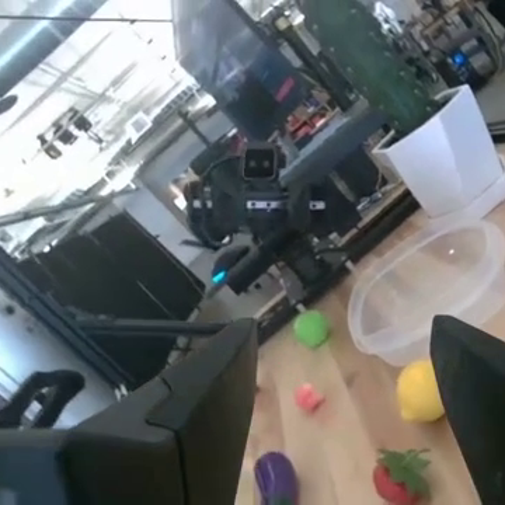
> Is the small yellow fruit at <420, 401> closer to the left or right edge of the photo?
right
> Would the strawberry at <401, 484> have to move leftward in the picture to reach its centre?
yes
